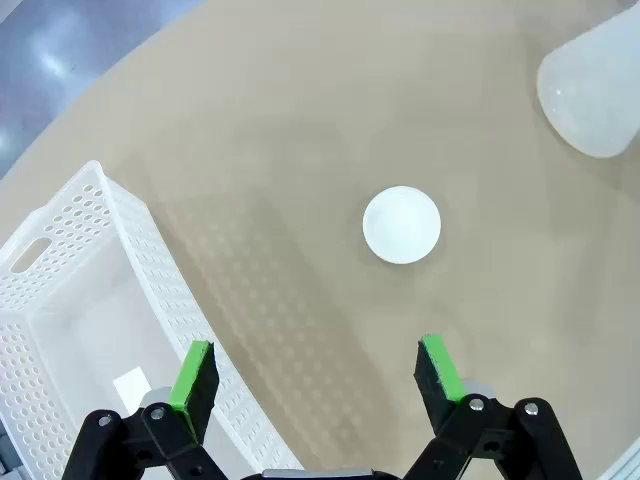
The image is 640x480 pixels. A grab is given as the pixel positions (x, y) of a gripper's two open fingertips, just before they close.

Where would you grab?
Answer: [[357, 196], [444, 256]]

